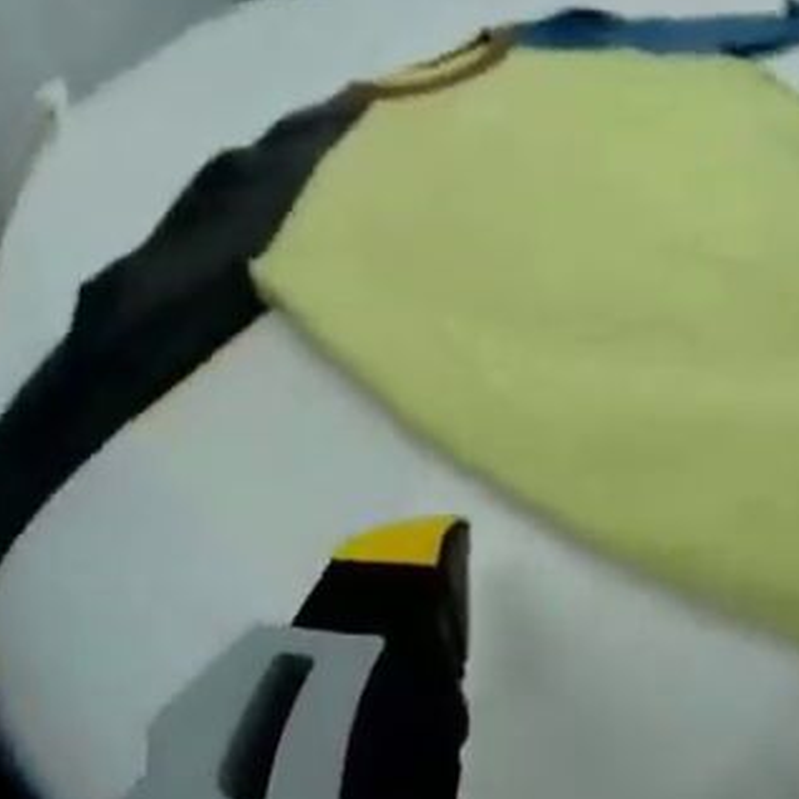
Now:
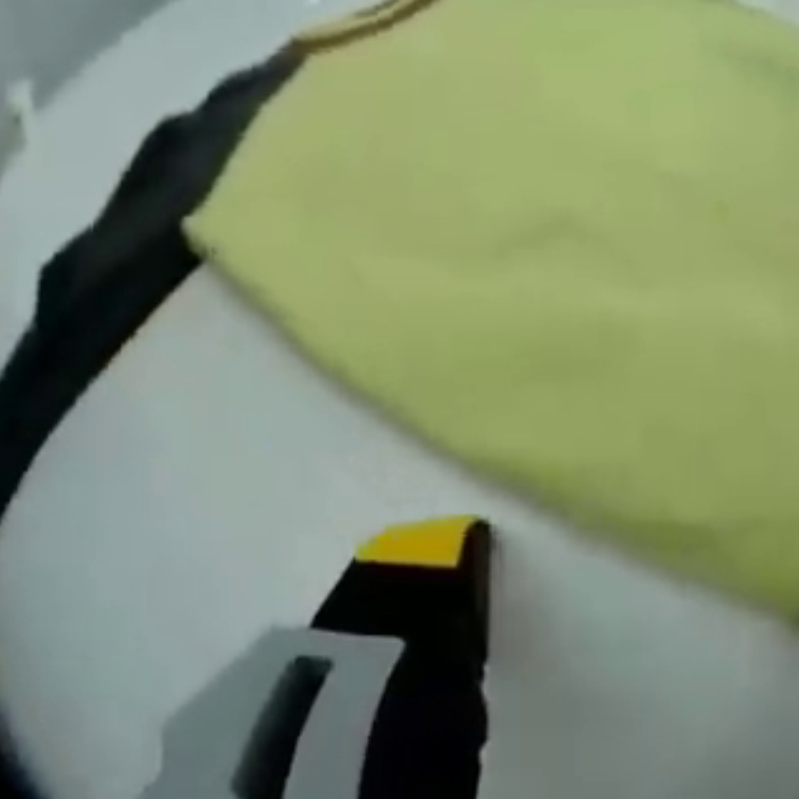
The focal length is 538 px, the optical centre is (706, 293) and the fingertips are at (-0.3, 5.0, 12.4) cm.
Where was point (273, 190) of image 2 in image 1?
[339, 240]
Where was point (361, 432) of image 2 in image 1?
[434, 484]
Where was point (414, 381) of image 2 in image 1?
[487, 441]
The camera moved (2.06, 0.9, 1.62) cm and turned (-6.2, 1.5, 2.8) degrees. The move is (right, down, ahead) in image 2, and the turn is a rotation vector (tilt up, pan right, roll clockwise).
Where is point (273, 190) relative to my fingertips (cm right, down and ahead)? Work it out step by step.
In image 1: (339, 240)
Lens distortion: too large to triangulate
Estimated depth ≈ 18.1 cm
Right of the camera ≈ -19.6 cm
Down from the camera ≈ -4.7 cm
Offset = (right, down, depth) - fingertips = (-19.6, -4.7, 18.1) - (-0.3, 5.0, 12.4) = (-19.3, -9.7, 5.7) cm
Between the fingers? no
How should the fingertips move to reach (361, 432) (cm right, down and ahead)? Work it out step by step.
In image 1: (434, 484)
Lens distortion: too large to triangulate
Estimated depth ≈ 13.1 cm
Right of the camera ≈ -10.2 cm
Down from the camera ≈ 4.1 cm
Offset = (right, down, depth) - fingertips = (-10.2, 4.1, 13.1) - (-0.3, 5.0, 12.4) = (-9.9, -0.9, 0.7) cm
Between the fingers? no
